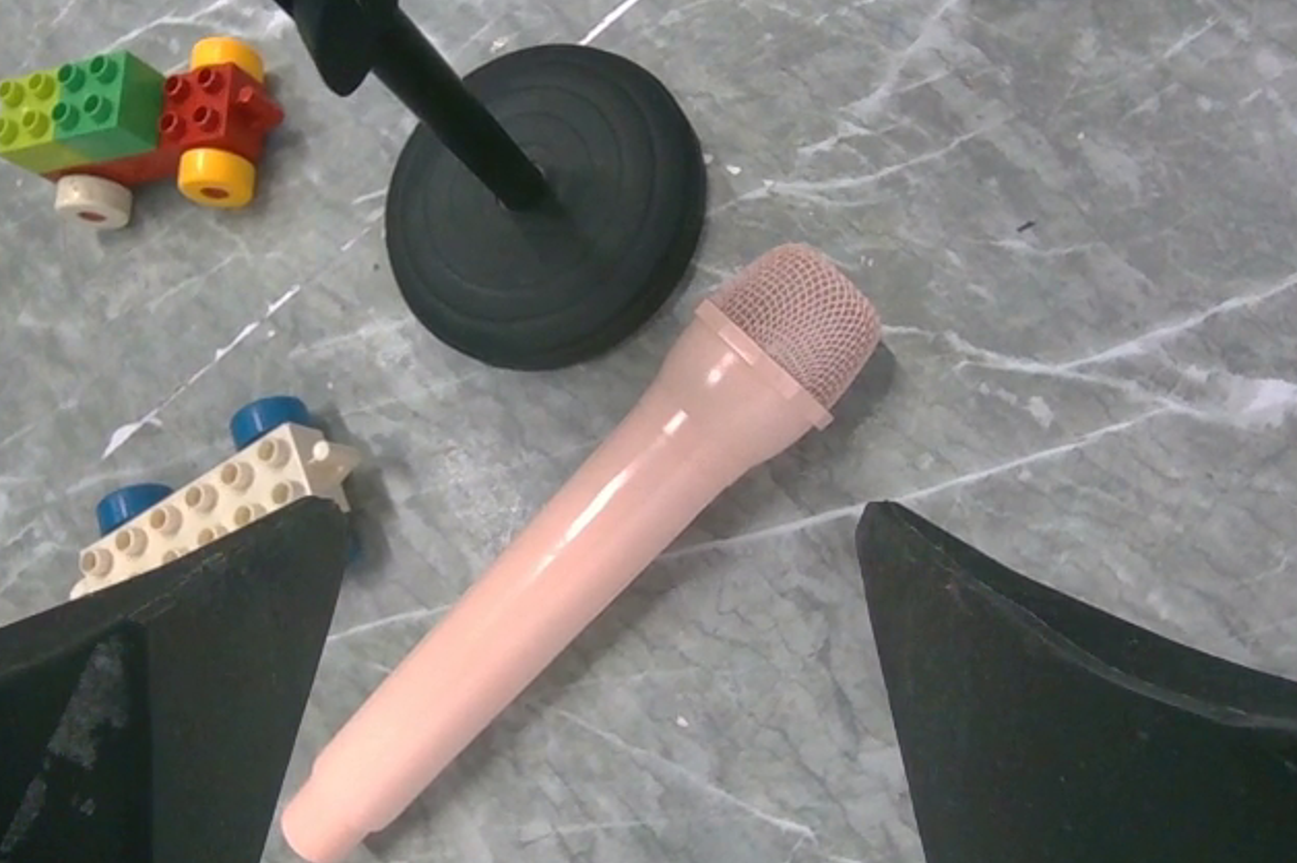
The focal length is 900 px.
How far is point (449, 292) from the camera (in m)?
0.305
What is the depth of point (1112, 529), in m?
0.240
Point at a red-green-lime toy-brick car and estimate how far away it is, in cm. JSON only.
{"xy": [106, 124], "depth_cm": 32.9}
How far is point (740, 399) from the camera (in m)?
0.236
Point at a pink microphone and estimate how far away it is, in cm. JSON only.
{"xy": [779, 339], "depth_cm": 23.2}
